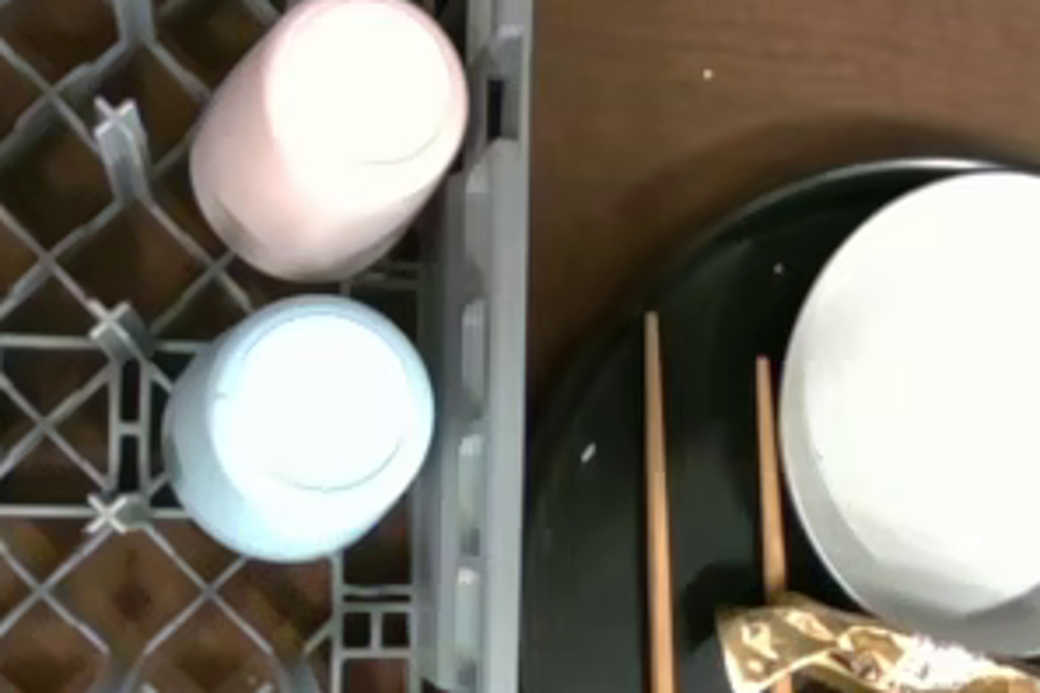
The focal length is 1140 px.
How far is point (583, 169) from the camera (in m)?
0.42
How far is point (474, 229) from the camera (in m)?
0.33
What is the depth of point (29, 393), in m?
0.37
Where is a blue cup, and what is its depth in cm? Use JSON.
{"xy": [302, 428], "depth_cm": 28.0}
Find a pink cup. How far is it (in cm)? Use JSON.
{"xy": [334, 127], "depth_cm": 30.0}
